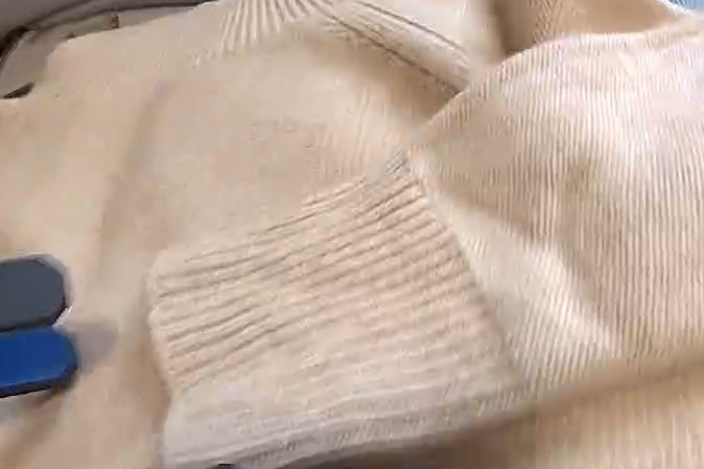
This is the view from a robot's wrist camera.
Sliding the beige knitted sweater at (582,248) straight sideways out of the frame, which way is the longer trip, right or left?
left
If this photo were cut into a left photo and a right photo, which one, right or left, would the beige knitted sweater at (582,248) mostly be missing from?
left
